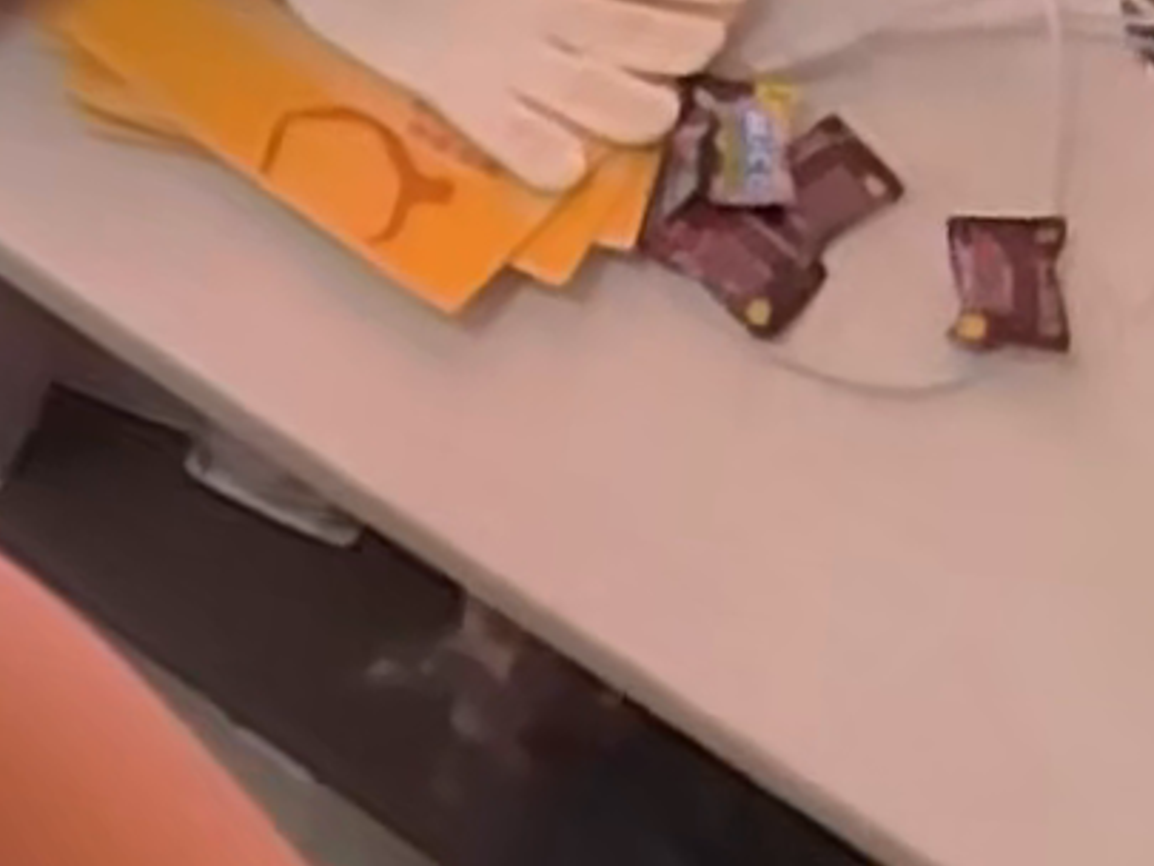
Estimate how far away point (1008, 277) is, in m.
0.759
